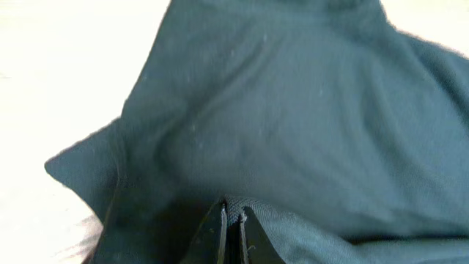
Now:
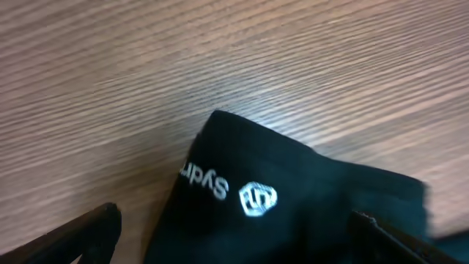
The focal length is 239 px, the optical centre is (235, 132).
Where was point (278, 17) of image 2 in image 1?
out of view
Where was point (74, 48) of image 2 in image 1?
out of view
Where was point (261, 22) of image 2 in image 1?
out of view
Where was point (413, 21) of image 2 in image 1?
out of view
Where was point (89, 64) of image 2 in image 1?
out of view
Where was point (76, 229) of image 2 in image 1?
on the gripper
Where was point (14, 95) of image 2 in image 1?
out of view
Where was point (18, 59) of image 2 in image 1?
out of view
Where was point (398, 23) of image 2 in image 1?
out of view
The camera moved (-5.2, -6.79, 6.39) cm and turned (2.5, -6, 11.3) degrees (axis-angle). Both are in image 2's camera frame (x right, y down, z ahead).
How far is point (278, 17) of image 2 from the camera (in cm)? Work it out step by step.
Same point in image 1: out of view, so can't triangulate
Depth ≈ 16.6 cm
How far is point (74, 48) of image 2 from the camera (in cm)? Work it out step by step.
Same point in image 1: out of view, so can't triangulate
Depth ≈ 15.2 cm
